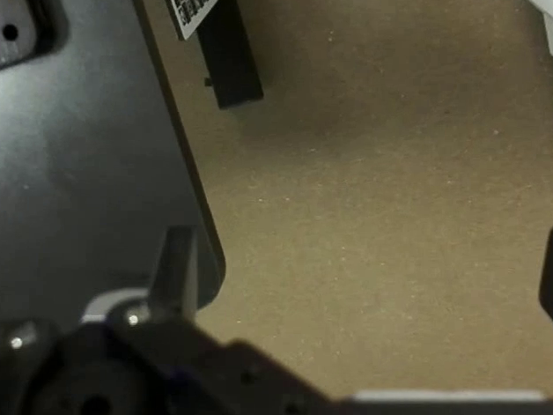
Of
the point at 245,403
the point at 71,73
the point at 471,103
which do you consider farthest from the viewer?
the point at 471,103

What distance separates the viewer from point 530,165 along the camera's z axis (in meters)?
1.019

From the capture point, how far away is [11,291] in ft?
1.100

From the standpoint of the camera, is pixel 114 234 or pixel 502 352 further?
pixel 502 352

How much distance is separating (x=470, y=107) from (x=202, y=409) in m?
0.982

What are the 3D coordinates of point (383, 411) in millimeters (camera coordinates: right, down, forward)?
(15, 29, 96)

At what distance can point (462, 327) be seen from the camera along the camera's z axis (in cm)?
112.5

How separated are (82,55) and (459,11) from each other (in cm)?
79.5

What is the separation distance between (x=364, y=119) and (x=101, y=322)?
37.39 inches

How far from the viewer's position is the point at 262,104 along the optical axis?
41.30 inches

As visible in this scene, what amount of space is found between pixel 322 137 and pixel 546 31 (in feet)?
1.177

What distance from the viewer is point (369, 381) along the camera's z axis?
1185mm

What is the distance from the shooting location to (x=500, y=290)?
109.5 cm

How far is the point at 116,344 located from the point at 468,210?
1007 mm

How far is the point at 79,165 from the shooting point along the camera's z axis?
0.305m

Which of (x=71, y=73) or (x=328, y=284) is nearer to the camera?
(x=71, y=73)

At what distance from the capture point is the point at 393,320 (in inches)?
45.01

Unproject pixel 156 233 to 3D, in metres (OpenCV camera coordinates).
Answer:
(-0.058, 0.013, 0.310)

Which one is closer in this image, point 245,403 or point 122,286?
point 245,403

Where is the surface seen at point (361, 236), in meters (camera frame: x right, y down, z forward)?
(0.143, 0.049, 1.104)

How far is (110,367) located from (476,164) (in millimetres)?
988

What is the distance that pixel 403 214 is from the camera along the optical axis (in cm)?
108.1

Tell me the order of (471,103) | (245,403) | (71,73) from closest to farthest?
(245,403)
(71,73)
(471,103)
